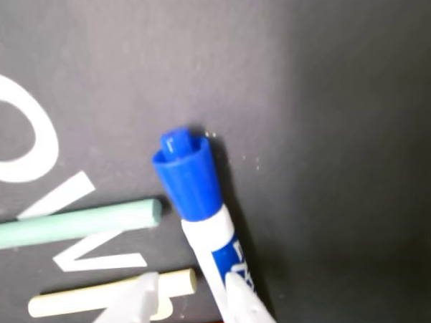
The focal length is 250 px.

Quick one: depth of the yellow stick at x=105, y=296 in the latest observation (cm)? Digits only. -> 10.7
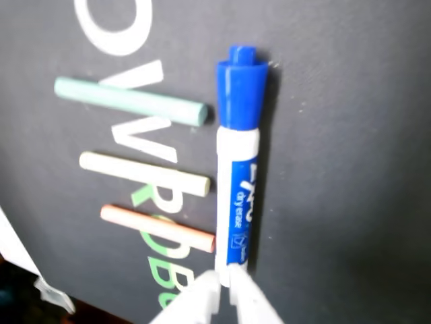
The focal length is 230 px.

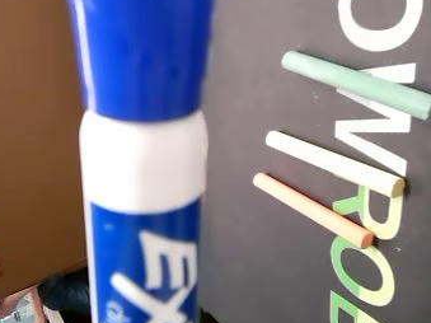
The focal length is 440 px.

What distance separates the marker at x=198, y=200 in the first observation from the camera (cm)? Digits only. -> 7.5
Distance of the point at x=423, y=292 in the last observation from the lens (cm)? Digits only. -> 21.6
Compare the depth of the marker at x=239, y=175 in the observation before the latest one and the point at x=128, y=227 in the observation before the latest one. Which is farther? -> point at x=128, y=227 in the observation before the latest one
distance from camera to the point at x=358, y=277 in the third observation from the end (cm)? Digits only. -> 11.0
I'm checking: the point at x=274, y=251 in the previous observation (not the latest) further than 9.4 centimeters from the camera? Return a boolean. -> True
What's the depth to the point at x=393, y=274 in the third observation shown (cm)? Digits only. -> 22.7
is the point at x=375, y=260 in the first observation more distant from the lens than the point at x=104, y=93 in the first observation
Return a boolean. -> True
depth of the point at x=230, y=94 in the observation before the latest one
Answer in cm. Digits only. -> 8.0
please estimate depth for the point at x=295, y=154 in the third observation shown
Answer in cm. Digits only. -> 24.7
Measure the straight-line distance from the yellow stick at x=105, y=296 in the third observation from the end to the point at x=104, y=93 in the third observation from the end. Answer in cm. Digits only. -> 8.7
